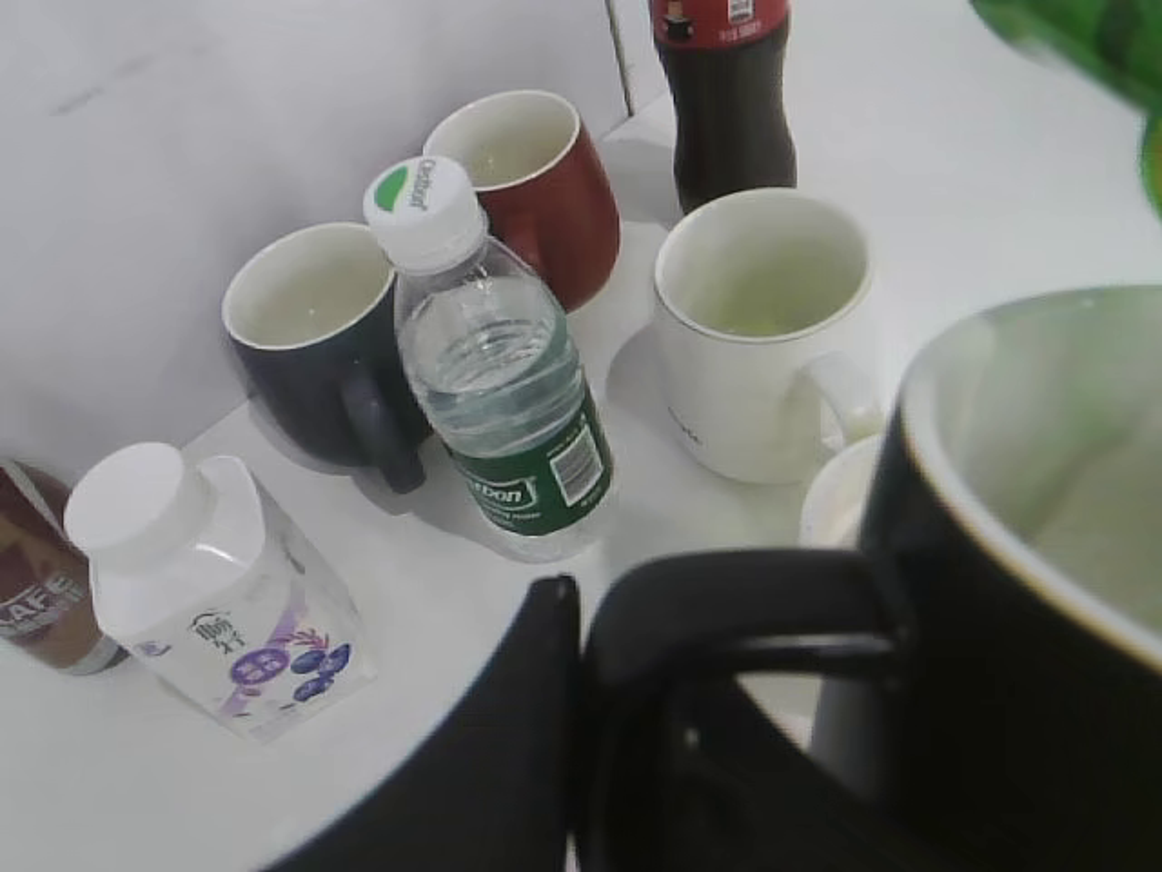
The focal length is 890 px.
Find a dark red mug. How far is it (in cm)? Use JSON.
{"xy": [529, 182], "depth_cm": 39.9}
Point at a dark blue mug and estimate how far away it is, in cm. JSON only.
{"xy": [318, 347], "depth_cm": 35.6}
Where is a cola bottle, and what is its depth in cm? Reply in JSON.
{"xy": [727, 93], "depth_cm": 40.0}
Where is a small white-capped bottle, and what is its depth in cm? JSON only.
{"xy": [202, 582], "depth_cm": 28.0}
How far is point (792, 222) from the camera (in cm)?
35.3
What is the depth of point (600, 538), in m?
0.369
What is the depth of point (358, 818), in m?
0.068
